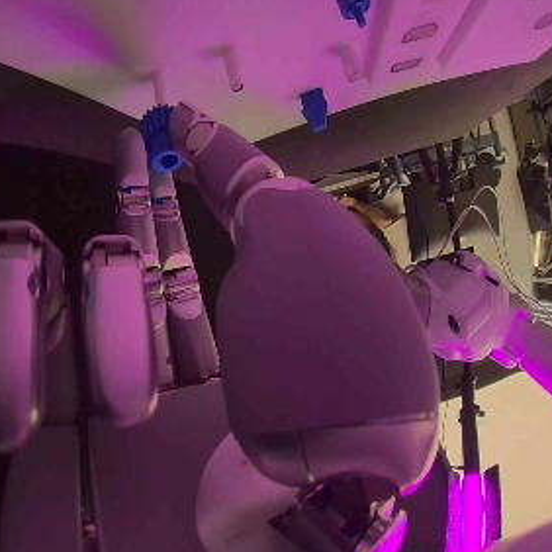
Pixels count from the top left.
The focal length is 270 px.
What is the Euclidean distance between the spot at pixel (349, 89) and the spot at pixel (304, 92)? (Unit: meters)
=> 0.044 meters
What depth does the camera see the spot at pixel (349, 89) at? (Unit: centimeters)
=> 19.8 centimeters
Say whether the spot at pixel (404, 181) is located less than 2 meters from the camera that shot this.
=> yes
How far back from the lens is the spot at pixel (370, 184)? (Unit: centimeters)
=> 160.4 centimeters
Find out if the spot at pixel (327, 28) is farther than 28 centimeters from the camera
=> no
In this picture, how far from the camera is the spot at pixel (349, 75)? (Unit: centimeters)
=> 14.3 centimeters
